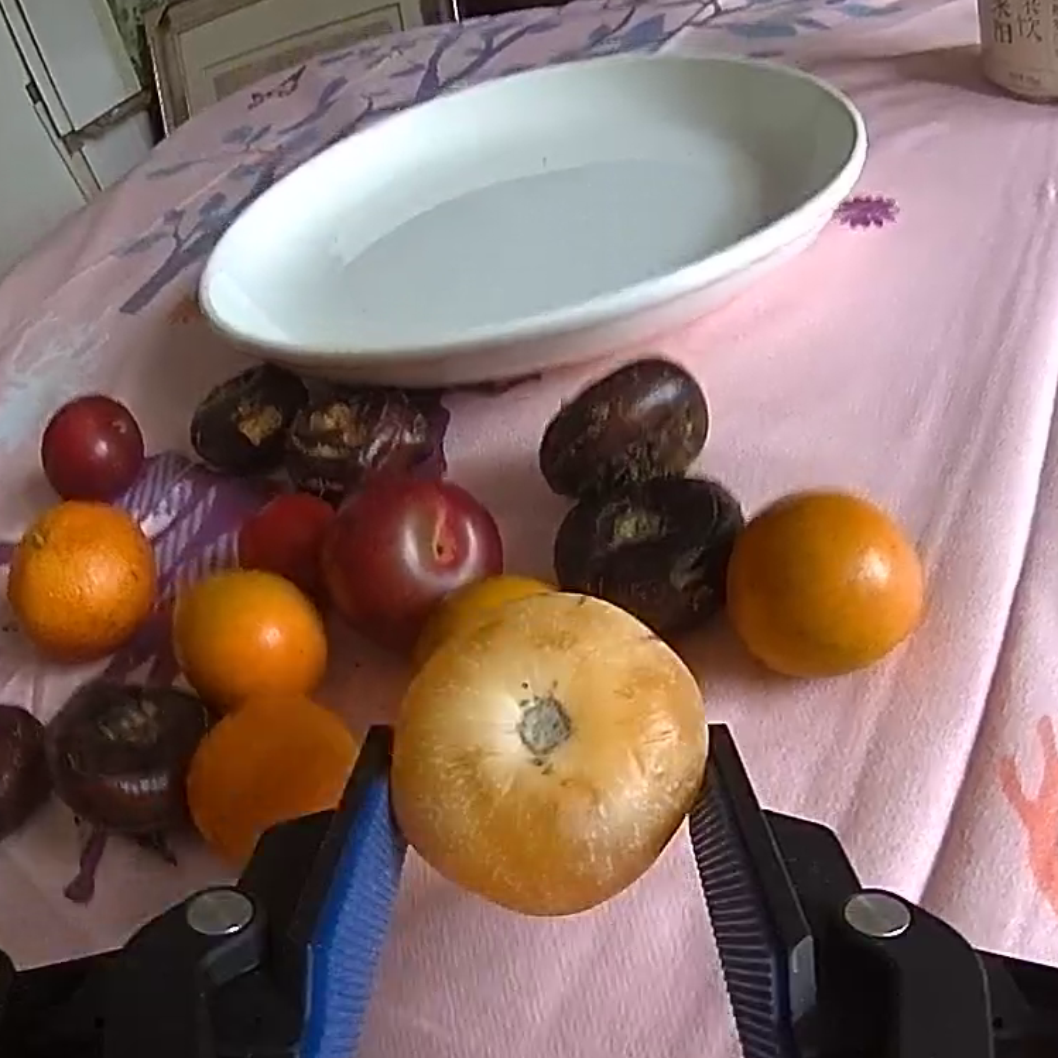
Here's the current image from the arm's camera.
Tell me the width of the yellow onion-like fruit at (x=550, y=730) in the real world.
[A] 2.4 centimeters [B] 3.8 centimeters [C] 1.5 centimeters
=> [B] 3.8 centimeters
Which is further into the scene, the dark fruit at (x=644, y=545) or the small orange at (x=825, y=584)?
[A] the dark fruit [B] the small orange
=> [A] the dark fruit
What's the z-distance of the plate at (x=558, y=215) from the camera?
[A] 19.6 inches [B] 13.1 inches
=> [B] 13.1 inches
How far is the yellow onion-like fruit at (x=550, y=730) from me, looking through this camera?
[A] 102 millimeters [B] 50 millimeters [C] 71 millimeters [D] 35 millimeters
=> [A] 102 millimeters
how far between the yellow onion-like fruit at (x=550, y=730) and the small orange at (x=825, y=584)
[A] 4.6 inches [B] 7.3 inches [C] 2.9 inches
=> [C] 2.9 inches
